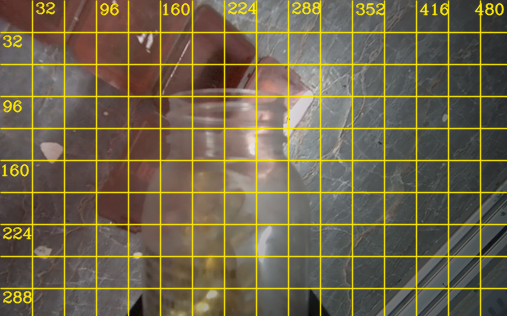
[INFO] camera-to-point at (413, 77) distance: 152 millimetres
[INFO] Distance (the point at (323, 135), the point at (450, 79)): 85 millimetres
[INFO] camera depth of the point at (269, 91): 102 millimetres
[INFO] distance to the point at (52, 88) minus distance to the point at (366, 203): -76 millimetres
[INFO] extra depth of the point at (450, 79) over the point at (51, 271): 47 millimetres
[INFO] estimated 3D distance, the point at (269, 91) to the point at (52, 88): 88 millimetres
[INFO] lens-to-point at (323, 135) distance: 143 millimetres
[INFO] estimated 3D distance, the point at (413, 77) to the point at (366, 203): 74 millimetres
